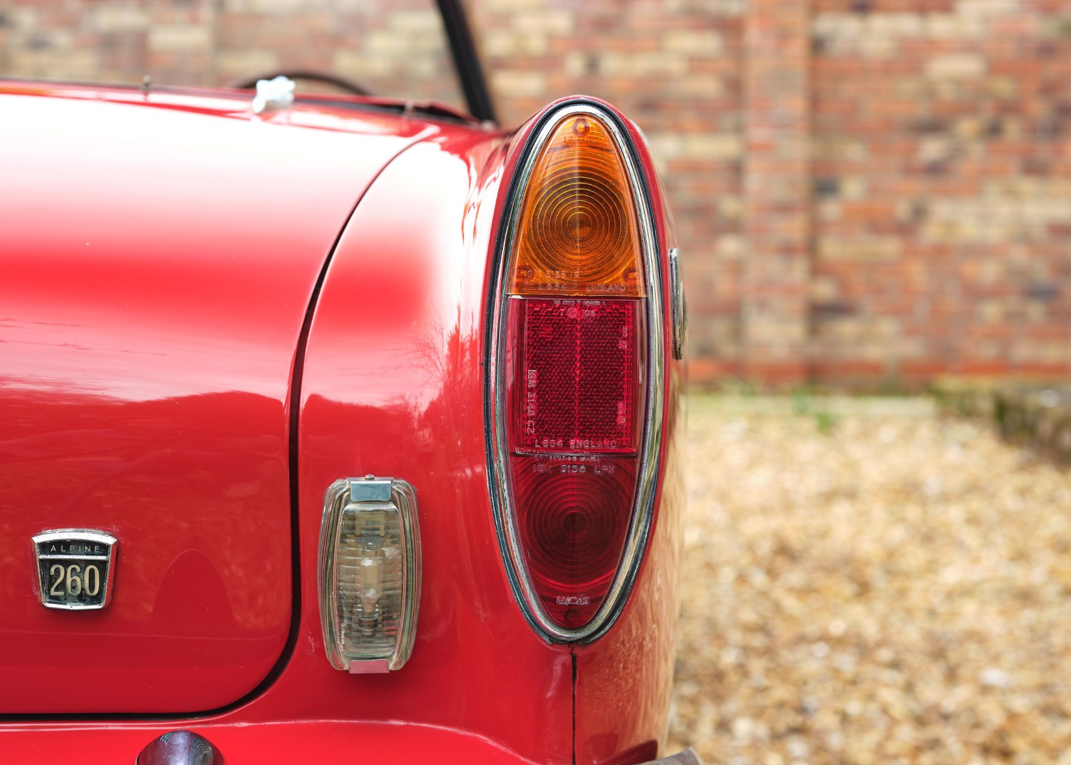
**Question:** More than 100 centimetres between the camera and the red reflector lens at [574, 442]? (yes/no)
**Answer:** no

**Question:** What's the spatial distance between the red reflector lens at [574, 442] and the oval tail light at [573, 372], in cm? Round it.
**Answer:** 4

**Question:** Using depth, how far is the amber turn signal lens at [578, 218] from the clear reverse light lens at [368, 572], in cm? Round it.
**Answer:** 22

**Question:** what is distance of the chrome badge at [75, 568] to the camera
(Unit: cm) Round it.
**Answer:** 77

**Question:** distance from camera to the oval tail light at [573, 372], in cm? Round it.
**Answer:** 79

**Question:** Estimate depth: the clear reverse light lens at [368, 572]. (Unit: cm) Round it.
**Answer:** 77

